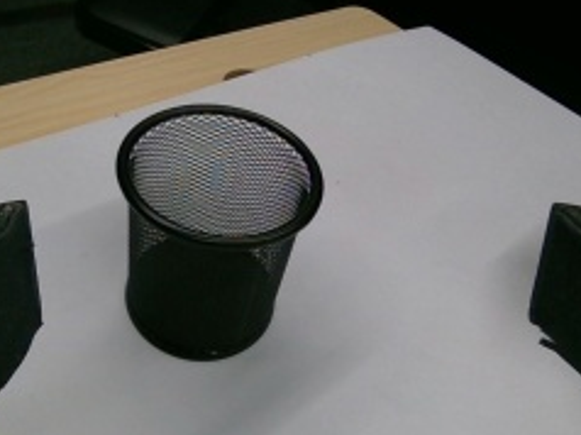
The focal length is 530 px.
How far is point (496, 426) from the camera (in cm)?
27.6
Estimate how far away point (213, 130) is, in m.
0.265
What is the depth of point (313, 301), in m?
0.312
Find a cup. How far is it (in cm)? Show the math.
Position in the image: (220, 179)
Endpoints: (219, 106), (219, 358)
Apparent size = 358 − 106 = 252 px
Actual size ≈ 12.7 cm
Distance from the camera = focal length × actual size / apparent size = 530 × 12.7 / 252 = 26.7 cm
